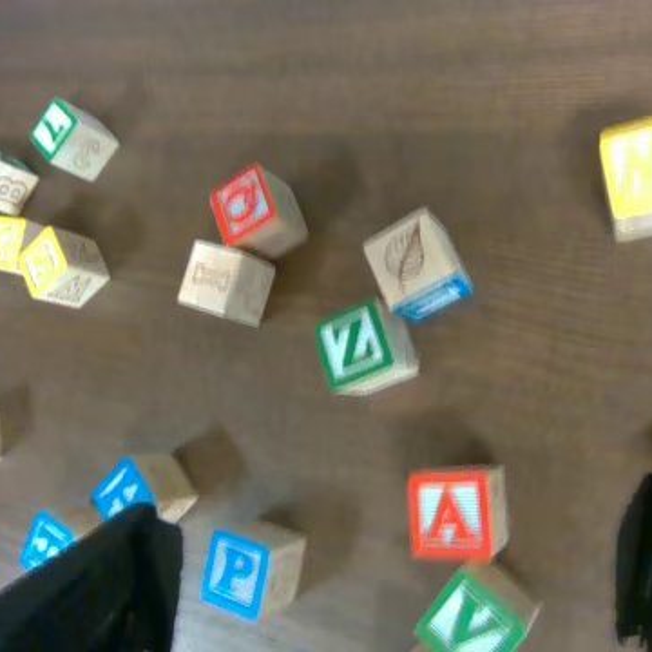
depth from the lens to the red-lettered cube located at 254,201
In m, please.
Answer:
It's roughly 0.27 metres from the lens.
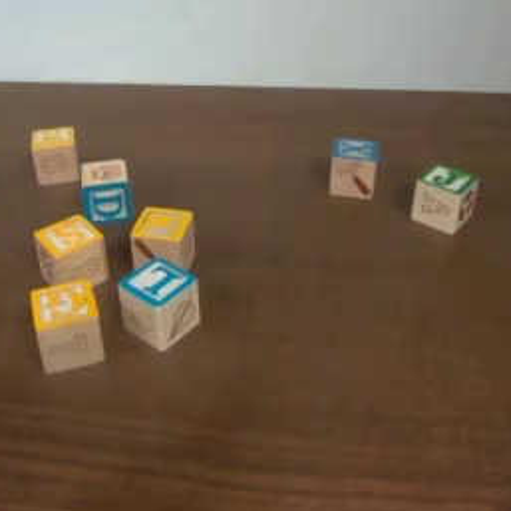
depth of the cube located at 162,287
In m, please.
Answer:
It's roughly 0.33 metres from the lens.
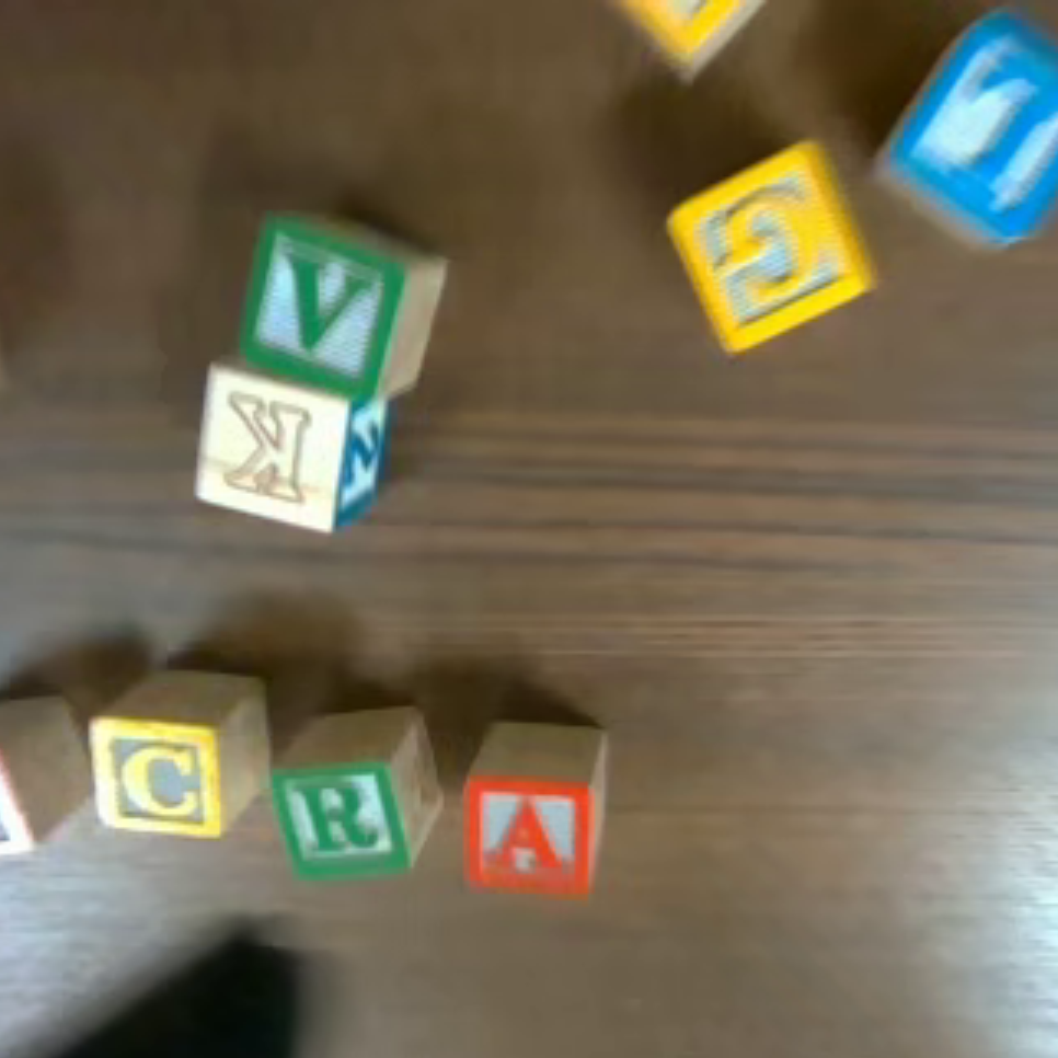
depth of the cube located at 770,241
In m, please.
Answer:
It's roughly 0.20 metres from the lens.
